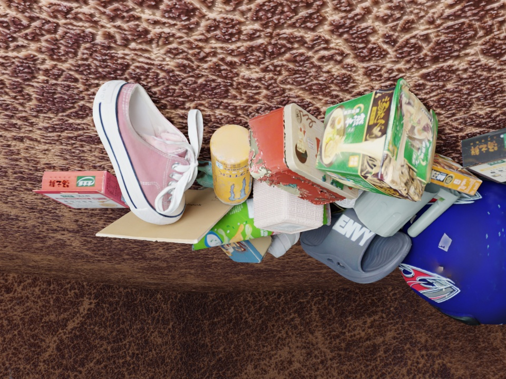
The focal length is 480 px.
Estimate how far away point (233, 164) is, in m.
0.650
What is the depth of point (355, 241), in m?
0.803
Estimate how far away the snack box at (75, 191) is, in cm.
84.3
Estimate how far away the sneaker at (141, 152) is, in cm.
59.1
